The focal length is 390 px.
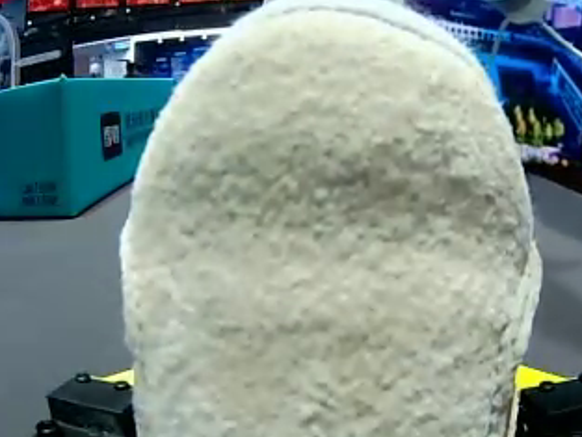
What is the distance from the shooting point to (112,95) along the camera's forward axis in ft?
1.415

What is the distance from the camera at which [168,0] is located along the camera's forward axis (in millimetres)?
5405

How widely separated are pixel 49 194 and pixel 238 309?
0.387m

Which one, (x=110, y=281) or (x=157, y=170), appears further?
(x=110, y=281)

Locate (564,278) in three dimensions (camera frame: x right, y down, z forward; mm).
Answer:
(182, 41, 216)

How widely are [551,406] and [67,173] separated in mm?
412

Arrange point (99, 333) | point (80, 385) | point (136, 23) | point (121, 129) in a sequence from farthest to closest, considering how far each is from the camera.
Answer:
point (136, 23)
point (121, 129)
point (99, 333)
point (80, 385)

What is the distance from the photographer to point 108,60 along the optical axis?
5.555 m

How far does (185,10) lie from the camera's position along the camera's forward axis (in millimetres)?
5501

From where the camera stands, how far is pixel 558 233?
29.2 cm

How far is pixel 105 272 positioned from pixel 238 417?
23.2 centimetres

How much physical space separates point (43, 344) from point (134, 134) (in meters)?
0.396

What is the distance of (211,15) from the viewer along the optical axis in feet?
18.376

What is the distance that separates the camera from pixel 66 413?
70mm

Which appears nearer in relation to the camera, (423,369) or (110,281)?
(423,369)

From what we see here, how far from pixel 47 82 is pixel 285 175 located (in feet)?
1.238

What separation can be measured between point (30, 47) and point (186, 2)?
2.805 metres

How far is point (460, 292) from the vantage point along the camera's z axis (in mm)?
55

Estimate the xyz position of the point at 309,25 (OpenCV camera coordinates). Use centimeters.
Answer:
(0.2, -3.1, 5.8)

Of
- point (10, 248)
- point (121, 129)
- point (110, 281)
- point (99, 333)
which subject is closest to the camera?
point (99, 333)

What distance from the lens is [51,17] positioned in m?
5.011

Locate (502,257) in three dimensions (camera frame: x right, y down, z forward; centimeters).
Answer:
(3.4, 0.6, 5.7)
